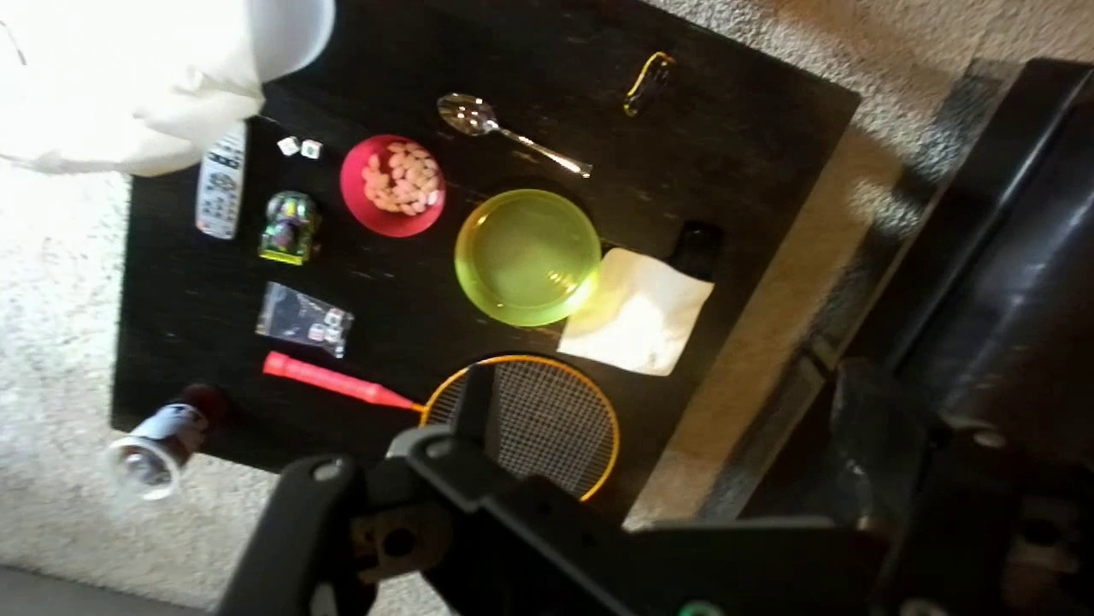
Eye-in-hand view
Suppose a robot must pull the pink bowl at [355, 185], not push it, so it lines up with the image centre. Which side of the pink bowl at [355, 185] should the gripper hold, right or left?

Right.

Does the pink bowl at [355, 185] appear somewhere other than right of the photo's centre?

Yes.

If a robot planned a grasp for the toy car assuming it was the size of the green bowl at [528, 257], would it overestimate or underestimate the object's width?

Overestimate.

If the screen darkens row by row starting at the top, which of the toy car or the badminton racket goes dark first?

The toy car.

